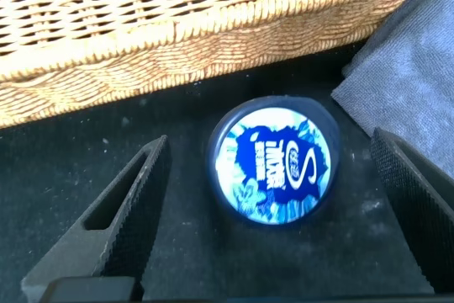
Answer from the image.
In this photo, the way the dark grey cloth @ (424, 88) must go, left or right, to reach the blue jar is left.
the dark grey cloth @ (424, 88) is the destination; in depth from the camera, the blue jar goes farther
Vertical direction of the blue jar from the dark grey cloth @ (424, 88) in the frame: down
